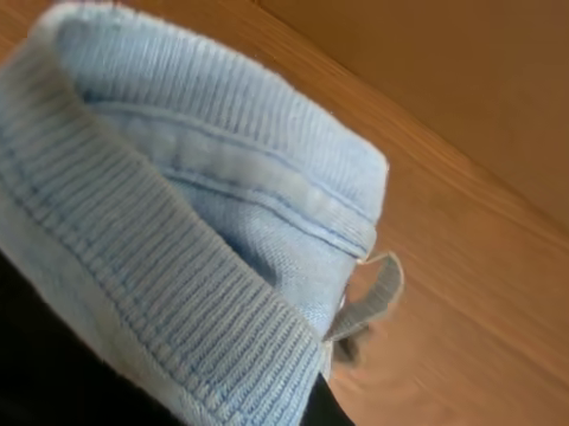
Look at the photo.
### What's the range from the camera to the point at (518, 187), in m? Number only.
0.45

### Next: the point at (253, 111) or the point at (443, 47), which is closer to the camera?
point at (253, 111)

### From where the camera sits, does the point at (398, 162) lie nearer than the point at (383, 391)?
no

